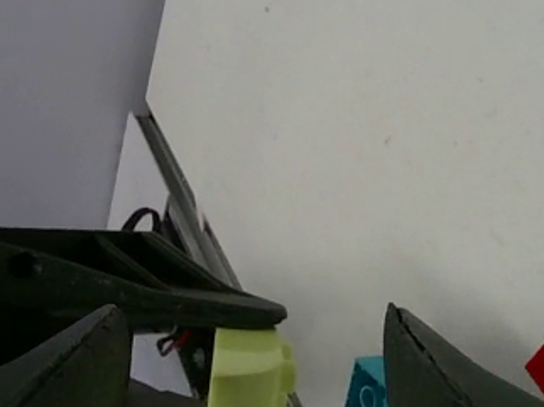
**Estimate depth: point x=386, y=108.
a) 39.8 centimetres
b) 20.2 centimetres**
a)

**Work out how far point x=191, y=238 is from point x=331, y=296.
a) 49.0 centimetres
b) 13.1 centimetres
c) 25.3 centimetres
d) 6.7 centimetres**
c)

**What distance is point x=419, y=31 from the camera at?
a) 161.2 centimetres
b) 77.6 centimetres
c) 18.0 centimetres
d) 37.4 centimetres**
d)

**Can you see whether point x=105, y=287 or point x=331, y=296 is farther from the camera?
a) point x=331, y=296
b) point x=105, y=287**
a)

**What's the range from the camera to point x=191, y=238?
a) 95.0 centimetres
b) 46.4 centimetres
c) 32.5 centimetres
d) 66.4 centimetres**
d)

**Point x=396, y=98 — depth?
a) 63.8 centimetres
b) 39.0 centimetres**
b)

**Determine the distance from point x=419, y=31 to point x=396, y=98.
a) 2.1 centimetres
b) 1.1 centimetres
c) 4.0 centimetres**
c)

